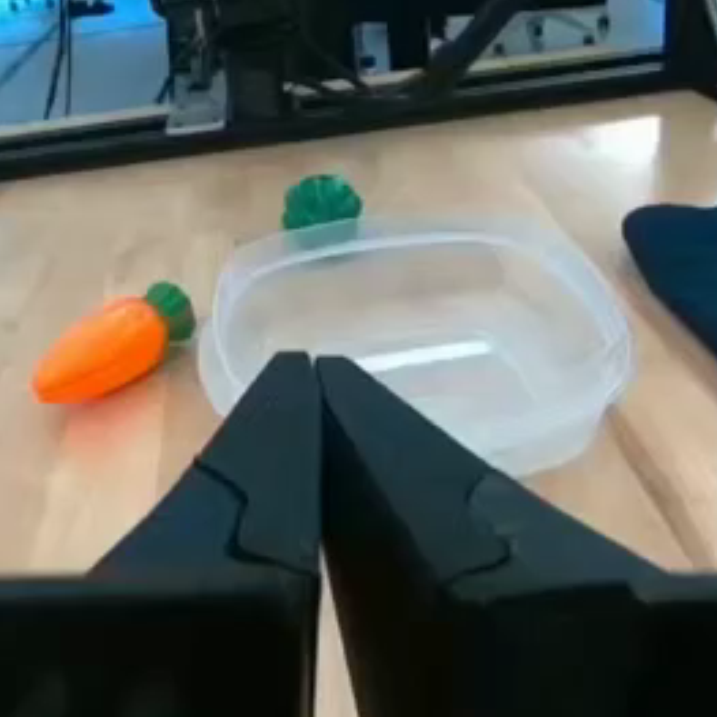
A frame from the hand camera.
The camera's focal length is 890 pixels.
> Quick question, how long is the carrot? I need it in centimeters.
8.7 centimetres.
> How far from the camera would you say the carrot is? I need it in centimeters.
43.2 centimetres.
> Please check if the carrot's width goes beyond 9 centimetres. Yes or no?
No.
